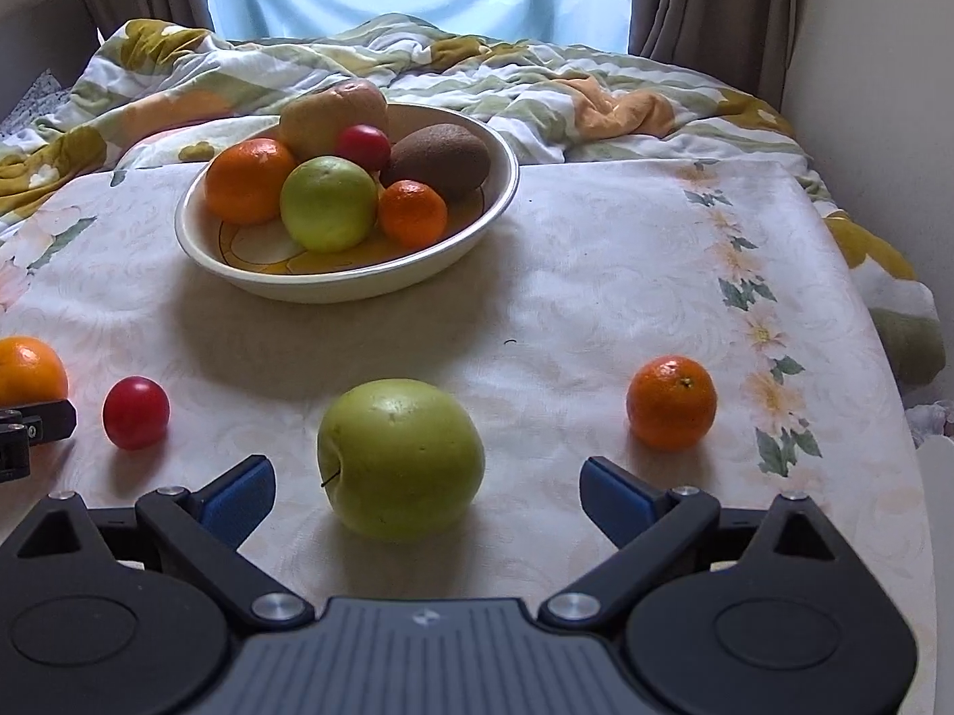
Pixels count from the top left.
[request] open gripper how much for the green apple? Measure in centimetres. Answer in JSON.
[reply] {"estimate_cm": 5.2}
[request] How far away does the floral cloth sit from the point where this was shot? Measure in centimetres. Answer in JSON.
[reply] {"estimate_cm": 26.4}
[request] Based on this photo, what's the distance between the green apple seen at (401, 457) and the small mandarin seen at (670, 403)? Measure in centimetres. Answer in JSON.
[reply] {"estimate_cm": 10.1}
